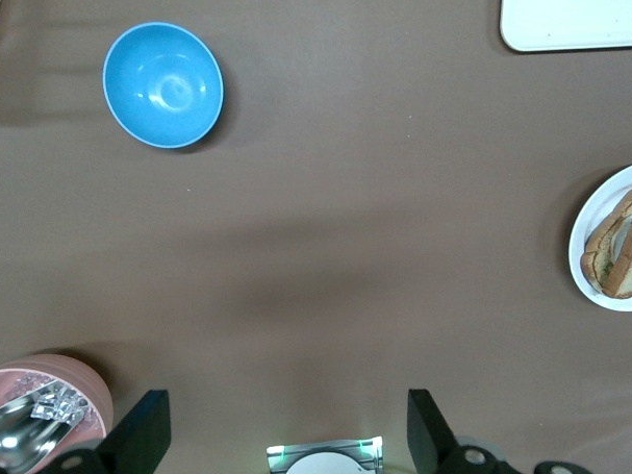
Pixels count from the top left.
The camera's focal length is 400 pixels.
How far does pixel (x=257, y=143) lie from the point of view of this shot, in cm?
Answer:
53.5 cm
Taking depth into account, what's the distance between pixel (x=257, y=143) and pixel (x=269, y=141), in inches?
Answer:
0.6 in
